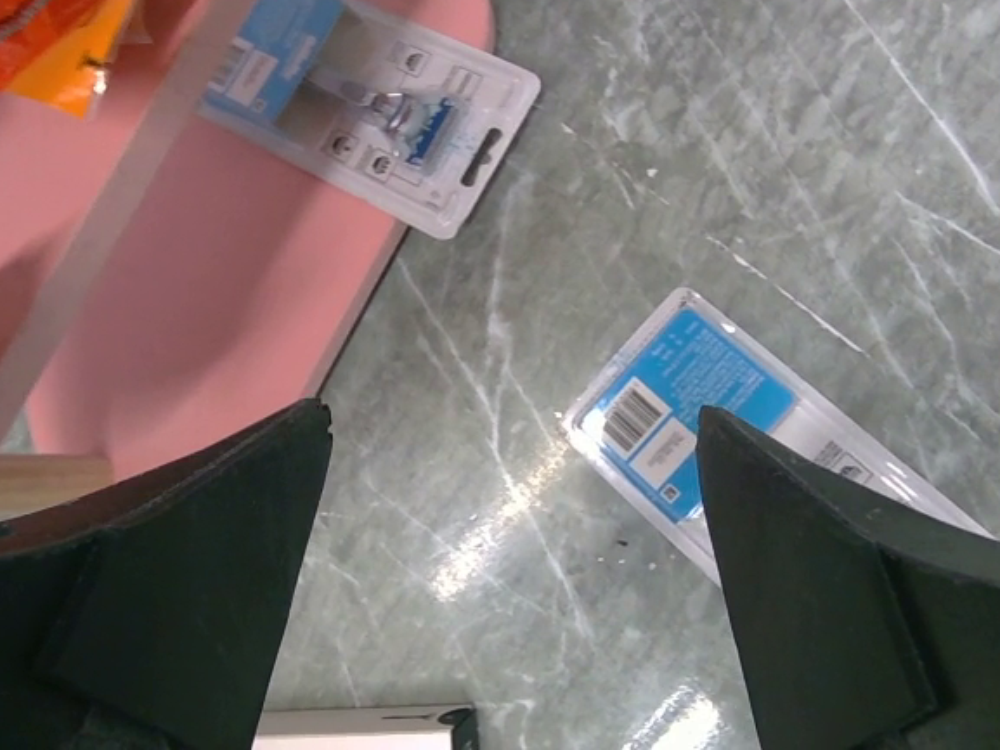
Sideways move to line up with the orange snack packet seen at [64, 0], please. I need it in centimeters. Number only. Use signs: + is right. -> -12.6
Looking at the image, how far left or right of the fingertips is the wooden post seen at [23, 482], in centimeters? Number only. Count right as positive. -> -24.3
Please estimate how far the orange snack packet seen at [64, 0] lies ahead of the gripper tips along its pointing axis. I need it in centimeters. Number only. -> 10.6
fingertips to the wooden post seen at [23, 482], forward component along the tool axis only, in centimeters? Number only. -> 6.8
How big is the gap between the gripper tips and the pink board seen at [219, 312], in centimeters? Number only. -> 29.5
